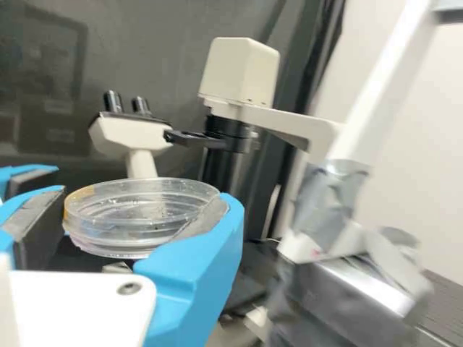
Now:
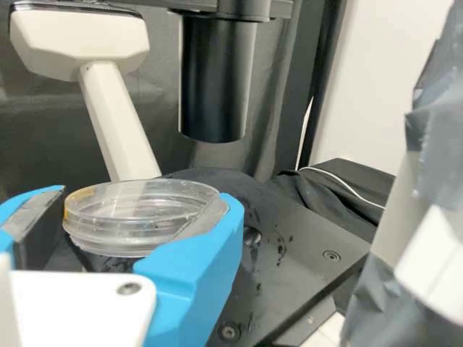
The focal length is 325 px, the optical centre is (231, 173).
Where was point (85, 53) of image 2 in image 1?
[135, 144]
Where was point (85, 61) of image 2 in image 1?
[134, 149]
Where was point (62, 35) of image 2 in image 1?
[124, 133]
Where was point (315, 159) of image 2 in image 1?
[277, 233]
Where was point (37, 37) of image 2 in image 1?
[111, 133]
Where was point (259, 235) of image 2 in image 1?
hidden
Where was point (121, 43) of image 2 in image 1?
[156, 140]
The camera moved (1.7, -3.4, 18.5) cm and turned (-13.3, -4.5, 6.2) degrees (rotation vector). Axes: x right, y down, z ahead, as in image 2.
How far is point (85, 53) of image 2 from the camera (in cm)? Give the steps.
In image 1: (135, 144)
Lens distortion: small
With the camera's turn undone = (135, 144) rotated by (13.3, 4.5, -6.2) degrees = (152, 76)
Disparity in x = 152 − 85 = 67 px
Pixels from centre = 152 − 231 = -79 px
Depth = (focal length × move right − pixels from centre × move ahead) ÷ disparity = (325 × 1.7 − (-79) × 18.5) ÷ 67 = (552.5 − (-1461.5)) ÷ 67 = 2014 ÷ 67 = 30.1 cm
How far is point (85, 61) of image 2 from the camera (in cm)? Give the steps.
In image 1: (134, 149)
Lens distortion: small
With the camera's turn undone = (134, 149) rotated by (13.3, 4.5, -6.2) degrees = (152, 82)
Disparity in x = 152 − 85 = 67 px
Pixels from centre = 152 − 231 = -79 px
Depth = (focal length × move right − pixels from centre × move ahead) ÷ disparity = (325 × 1.7 − (-79) × 18.5) ÷ 67 = (552.5 − (-1461.5)) ÷ 67 = 2014 ÷ 67 = 30.1 cm
